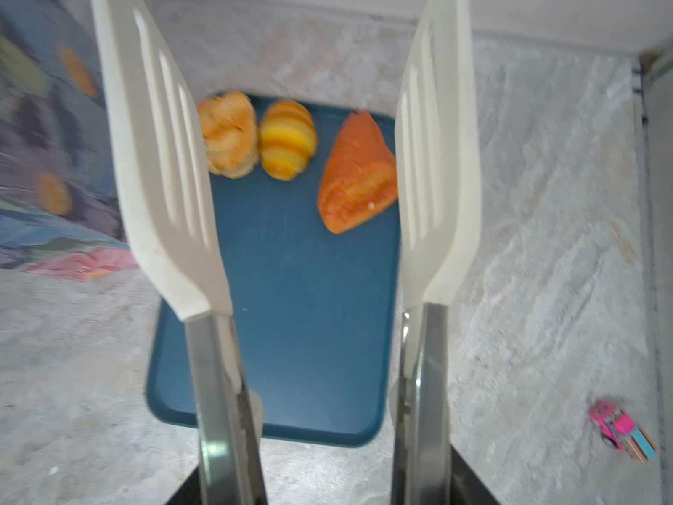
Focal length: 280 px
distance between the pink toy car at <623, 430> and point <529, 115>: 15 inches.
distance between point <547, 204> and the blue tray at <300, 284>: 13 inches.
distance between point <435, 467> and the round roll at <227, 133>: 13 inches.
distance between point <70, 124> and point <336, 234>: 10 inches.
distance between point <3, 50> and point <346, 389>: 15 inches.
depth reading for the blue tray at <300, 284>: 13 inches.
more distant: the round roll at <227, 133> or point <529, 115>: Point <529, 115>.
